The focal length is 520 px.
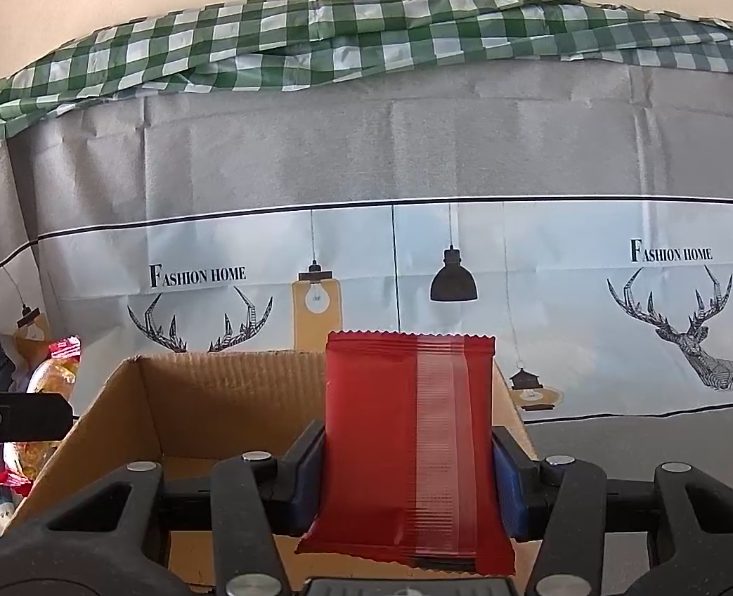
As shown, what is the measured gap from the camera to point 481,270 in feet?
2.031

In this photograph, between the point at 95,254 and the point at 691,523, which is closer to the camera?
the point at 691,523

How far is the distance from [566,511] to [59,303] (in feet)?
2.321

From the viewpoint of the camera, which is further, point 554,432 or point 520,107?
point 520,107

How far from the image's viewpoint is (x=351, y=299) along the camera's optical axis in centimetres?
62.8

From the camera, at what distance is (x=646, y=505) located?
7.8 cm

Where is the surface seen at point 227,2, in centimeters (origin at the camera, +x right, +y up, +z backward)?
(-21.6, 44.1, -68.1)

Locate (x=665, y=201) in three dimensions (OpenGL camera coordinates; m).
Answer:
(0.382, 0.128, -0.592)

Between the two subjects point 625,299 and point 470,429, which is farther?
point 625,299

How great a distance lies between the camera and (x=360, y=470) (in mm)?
115

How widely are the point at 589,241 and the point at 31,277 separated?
711 millimetres

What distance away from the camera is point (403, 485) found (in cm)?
11.2

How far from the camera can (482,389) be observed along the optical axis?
123mm

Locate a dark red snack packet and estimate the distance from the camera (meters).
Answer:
[408, 446], 0.117 meters

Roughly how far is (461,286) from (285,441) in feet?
1.010

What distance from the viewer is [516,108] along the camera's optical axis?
596 mm

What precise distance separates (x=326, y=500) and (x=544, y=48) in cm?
62.4

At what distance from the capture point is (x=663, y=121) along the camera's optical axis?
0.584m
